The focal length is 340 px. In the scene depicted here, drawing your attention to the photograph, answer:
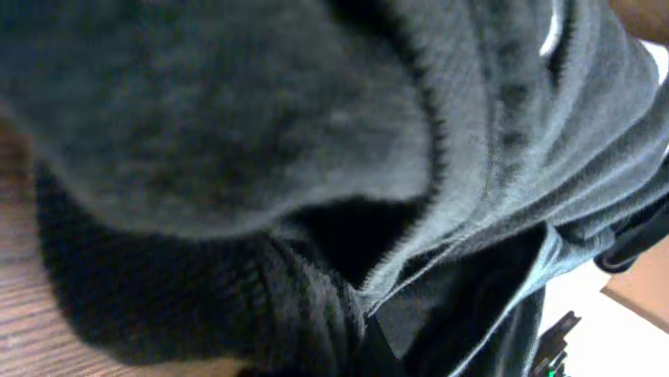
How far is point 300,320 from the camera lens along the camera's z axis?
0.067m

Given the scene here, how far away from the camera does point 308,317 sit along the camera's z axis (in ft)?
0.223

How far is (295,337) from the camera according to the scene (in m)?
0.066
